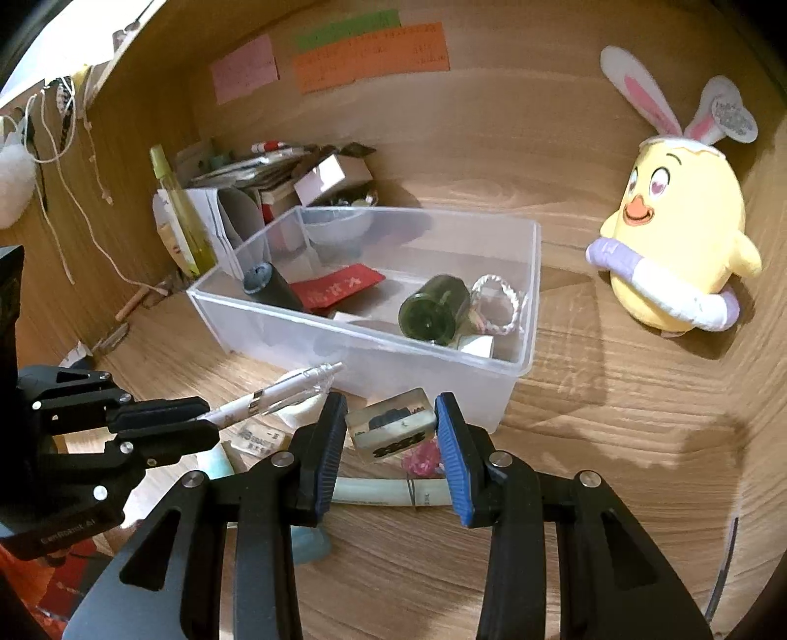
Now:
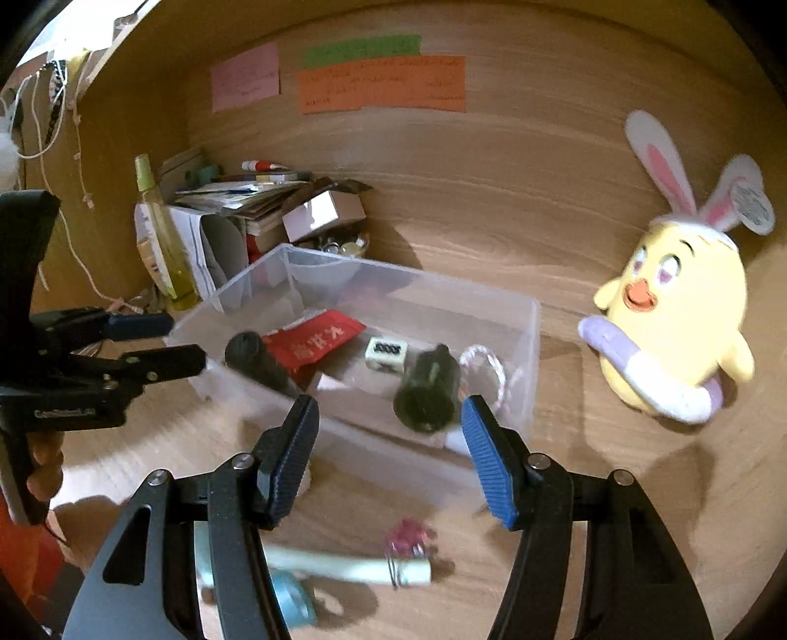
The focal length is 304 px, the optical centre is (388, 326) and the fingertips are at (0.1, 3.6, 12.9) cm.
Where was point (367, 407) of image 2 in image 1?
[385, 328]
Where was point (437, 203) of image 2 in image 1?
[436, 156]
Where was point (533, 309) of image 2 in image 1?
[534, 228]
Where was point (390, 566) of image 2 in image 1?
[410, 487]
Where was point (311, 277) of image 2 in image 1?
[326, 236]
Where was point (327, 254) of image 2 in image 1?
[338, 208]
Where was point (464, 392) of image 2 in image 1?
[477, 312]
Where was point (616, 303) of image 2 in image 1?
[617, 224]
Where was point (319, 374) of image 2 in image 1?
[335, 312]
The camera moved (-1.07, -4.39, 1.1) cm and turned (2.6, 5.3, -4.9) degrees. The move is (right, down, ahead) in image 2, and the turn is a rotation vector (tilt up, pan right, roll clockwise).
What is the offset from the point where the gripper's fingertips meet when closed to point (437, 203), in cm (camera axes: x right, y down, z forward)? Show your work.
In image 1: (436, 156)
Lens distortion: too large to triangulate
Depth by eye ≈ 32.0 cm
Right of the camera ≈ 5.5 cm
Down from the camera ≈ -13.9 cm
Offset = (right, down, depth) - fingertips = (5.5, -13.9, 32.0) - (0.1, 3.6, 12.9) = (5.4, -17.5, 19.1) cm
Between the fingers? no
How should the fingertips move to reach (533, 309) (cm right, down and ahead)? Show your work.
In image 1: (534, 228)
Lens distortion: too large to triangulate
Depth by eye ≈ 21.7 cm
Right of the camera ≈ 11.3 cm
Down from the camera ≈ -1.3 cm
Offset = (right, down, depth) - fingertips = (11.3, -1.3, 21.7) - (0.1, 3.6, 12.9) = (11.2, -4.9, 8.8) cm
Between the fingers? no
